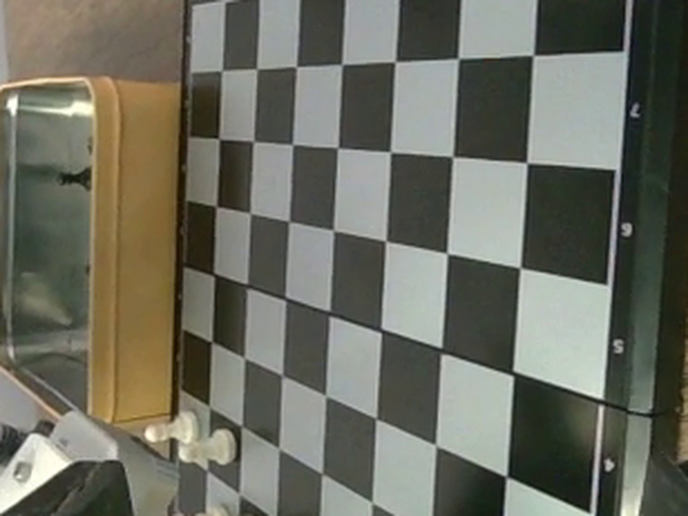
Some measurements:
Let me know the depth of the point at (168, 25). Measure in centimetres. No need to be exact.

48 centimeters

Estimate depth: the point at (59, 65). Measure in centimetres. No need to be exact.

63 centimeters

Estimate, in the real 3D scene, the distance from the point at (378, 362) to the point at (202, 289). Measure in centimetres. No need to be exact.

14 centimeters

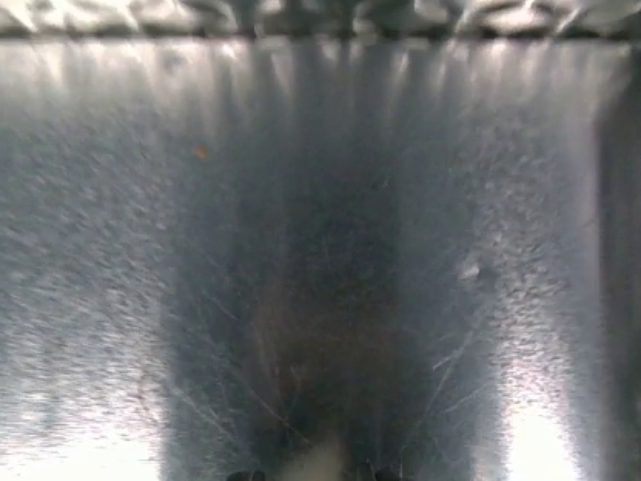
Let me know the depth of the point at (515, 228). Measure in centimetres. No need to be exact.

11 centimeters

Estimate depth: the point at (275, 427). Measure in centimetres. No need to be exact.

10 centimeters

Estimate, in the real 3D scene, the distance from the point at (275, 427) to the point at (108, 111). Measure in centimetres. No need to be exact.

6 centimeters

